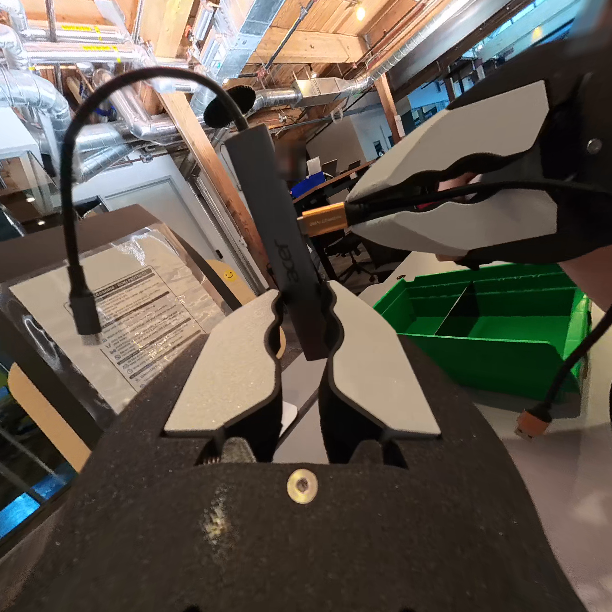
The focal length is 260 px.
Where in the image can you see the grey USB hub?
(276, 238)

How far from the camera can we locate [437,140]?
113 millimetres

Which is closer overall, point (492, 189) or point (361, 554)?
point (361, 554)

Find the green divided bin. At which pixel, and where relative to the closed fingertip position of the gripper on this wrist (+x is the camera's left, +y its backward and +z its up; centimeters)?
(490, 360), offset (-23.7, -18.4, -7.9)

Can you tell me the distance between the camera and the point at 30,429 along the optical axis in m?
3.795

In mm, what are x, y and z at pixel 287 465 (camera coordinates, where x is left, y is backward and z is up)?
(4, -52, -33)

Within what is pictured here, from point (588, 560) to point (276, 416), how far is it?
31.1 cm

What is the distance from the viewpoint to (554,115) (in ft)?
0.379

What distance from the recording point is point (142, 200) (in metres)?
3.589

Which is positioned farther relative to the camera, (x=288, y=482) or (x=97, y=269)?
(x=97, y=269)

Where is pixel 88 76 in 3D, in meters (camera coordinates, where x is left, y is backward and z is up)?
(2.184, -2.578, 2.306)

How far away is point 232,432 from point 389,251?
60.82 inches

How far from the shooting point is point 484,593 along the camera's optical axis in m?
0.038

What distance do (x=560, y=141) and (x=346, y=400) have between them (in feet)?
0.503

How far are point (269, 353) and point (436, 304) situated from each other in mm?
559

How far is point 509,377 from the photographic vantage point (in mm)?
327

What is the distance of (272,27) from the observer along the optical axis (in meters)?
3.565

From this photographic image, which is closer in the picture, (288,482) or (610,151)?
(288,482)

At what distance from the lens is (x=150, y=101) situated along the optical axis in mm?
2873

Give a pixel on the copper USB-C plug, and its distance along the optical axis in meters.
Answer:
(323,218), 0.123 meters
